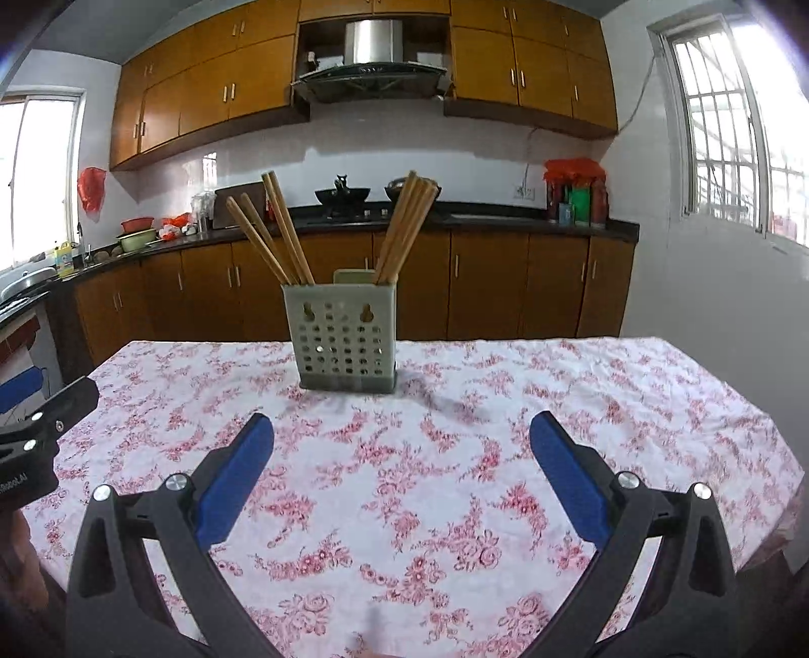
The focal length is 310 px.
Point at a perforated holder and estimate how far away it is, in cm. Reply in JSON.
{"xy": [341, 323], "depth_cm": 35.3}
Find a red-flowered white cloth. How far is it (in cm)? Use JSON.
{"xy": [411, 510], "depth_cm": 22.7}
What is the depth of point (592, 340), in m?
0.54
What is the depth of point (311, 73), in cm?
117.6
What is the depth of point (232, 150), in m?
1.71
